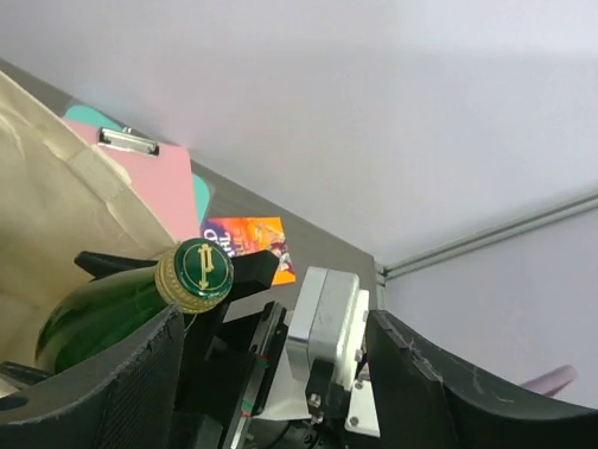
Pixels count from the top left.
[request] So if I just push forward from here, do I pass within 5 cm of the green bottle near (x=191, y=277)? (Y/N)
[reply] Y
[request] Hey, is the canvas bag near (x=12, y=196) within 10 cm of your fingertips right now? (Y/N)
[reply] N
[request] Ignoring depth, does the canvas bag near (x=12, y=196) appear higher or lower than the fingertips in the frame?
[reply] higher
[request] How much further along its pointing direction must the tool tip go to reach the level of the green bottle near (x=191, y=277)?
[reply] 2.1 cm
